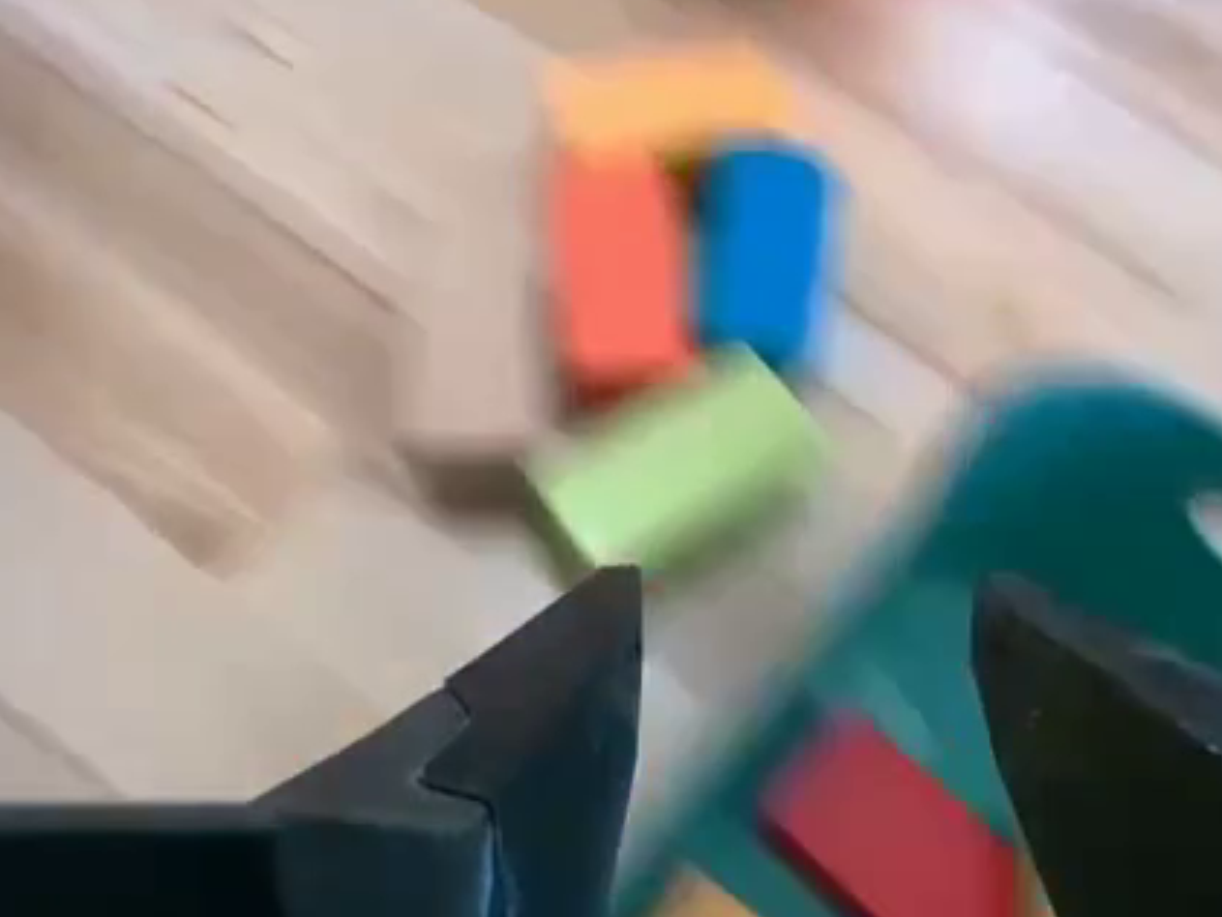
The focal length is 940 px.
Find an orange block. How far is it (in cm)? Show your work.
Location: (616, 213)
Endpoints: (551, 279), (682, 272)
Span in the image = √((682 - 551)² + (279 - 272)²) = 131 px
True span ≈ 3.1 cm
Depth = focal length · true span / span in the image = 940 · 3.1 / 131 = 22.2 cm
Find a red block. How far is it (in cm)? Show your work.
Location: (875, 831)
Endpoints: (856, 914), (954, 799)
Span in the image = √((954 - 856)² + (914 - 799)²) = 151 px
True span ≈ 3.1 cm
Depth = focal length · true span / span in the image = 940 · 3.1 / 151 = 19.3 cm
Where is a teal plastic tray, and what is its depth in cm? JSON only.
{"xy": [1089, 459], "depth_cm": 18.5}
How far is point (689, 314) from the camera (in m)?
0.224
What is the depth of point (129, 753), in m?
0.196
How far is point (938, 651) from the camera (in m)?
0.225
